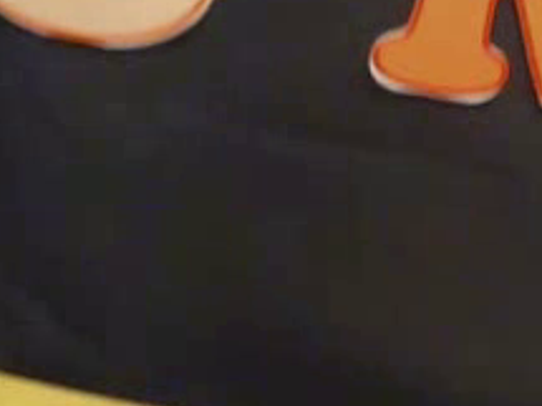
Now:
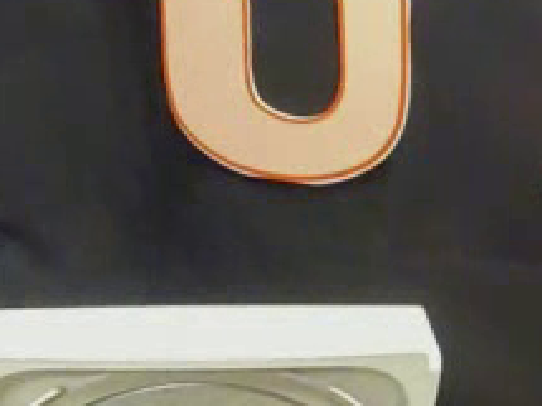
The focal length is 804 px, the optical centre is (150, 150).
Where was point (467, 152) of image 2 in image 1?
[282, 24]
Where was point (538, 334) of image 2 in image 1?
[345, 221]
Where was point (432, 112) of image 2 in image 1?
out of view
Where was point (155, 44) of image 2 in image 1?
out of view
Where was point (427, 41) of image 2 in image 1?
out of view
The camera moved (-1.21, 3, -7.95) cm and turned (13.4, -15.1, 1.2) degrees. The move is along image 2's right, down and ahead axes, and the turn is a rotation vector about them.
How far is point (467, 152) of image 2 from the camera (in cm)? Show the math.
Match in image 1: (282, 24)
Lens distortion: too large to triangulate
Depth by eye ≈ 71.2 cm
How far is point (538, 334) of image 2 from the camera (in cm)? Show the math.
Match in image 1: (345, 221)
Lens distortion: too large to triangulate
Depth by eye ≈ 69.2 cm
